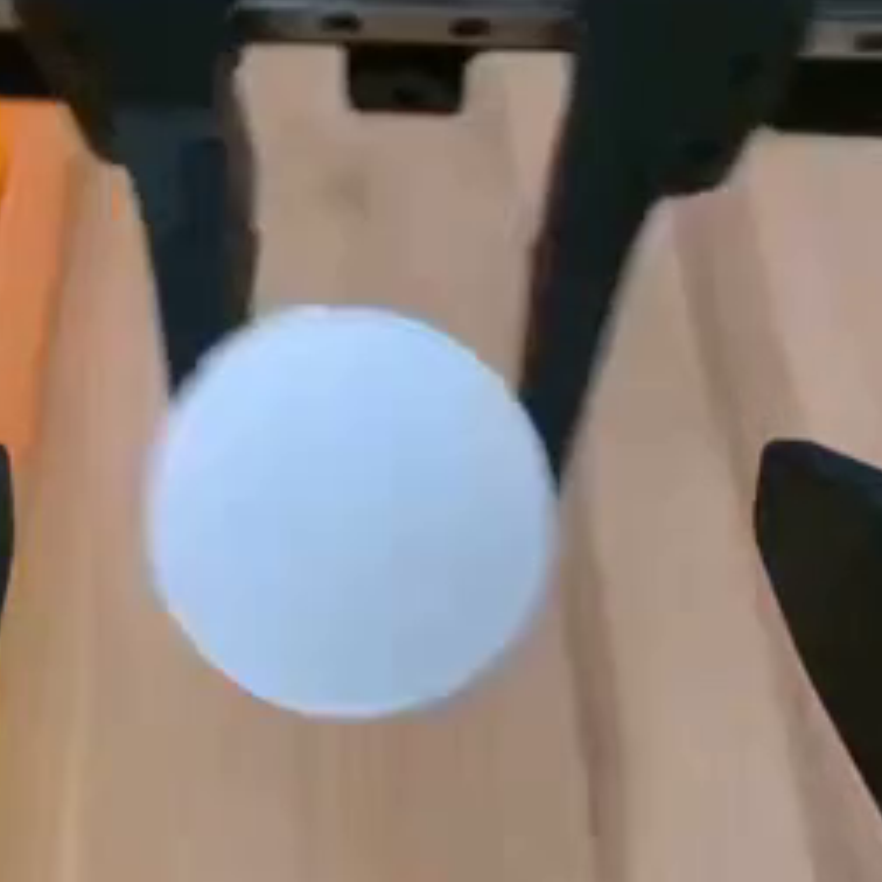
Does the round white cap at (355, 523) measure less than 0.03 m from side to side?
no
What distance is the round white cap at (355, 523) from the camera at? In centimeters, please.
12.1 cm
